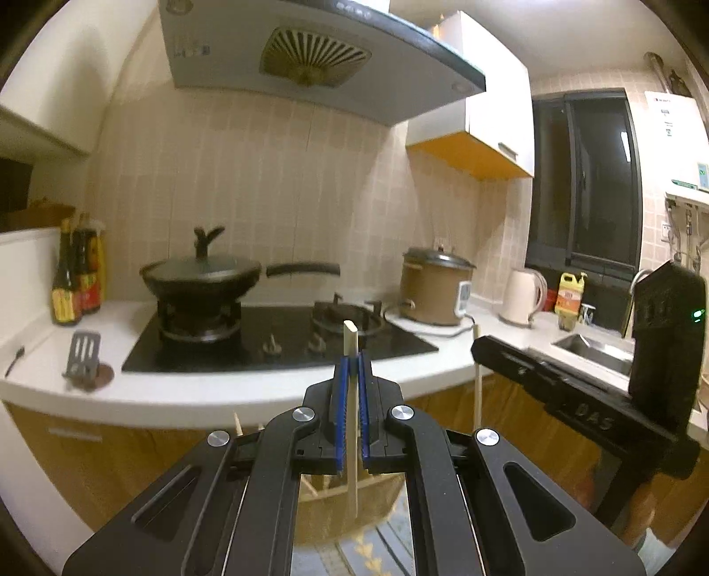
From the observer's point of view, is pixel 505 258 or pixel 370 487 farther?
pixel 505 258

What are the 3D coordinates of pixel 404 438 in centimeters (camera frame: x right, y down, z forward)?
(1.5, 4.2, 7.0)

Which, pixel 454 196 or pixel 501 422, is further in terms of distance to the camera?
pixel 454 196

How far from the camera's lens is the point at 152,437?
1.041ft

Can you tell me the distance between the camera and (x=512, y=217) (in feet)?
3.928

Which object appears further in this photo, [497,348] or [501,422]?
[501,422]

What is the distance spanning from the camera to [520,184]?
46.28 inches

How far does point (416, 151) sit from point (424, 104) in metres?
0.327

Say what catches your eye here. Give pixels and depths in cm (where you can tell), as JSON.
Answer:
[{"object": "spatula", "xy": [82, 355]}, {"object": "white counter", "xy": [248, 390], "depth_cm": 40.1}, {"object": "sink", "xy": [590, 348]}, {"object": "lidded wok", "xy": [204, 275], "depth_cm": 47.3}, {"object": "woven utensil basket", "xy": [346, 514]}, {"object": "black hob", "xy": [284, 346], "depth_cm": 57.6}]

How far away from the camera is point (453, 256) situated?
877 millimetres

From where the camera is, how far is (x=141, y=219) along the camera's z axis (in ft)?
2.196

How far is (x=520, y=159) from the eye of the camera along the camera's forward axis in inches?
36.45

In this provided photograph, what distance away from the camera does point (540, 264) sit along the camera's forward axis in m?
1.279

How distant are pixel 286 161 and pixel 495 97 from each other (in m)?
0.886

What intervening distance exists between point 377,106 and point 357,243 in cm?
54.8

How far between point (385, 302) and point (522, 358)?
3.233 feet

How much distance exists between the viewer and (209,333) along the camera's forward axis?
1.807 ft

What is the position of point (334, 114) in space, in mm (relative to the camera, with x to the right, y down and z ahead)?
(-73, -682, 879)
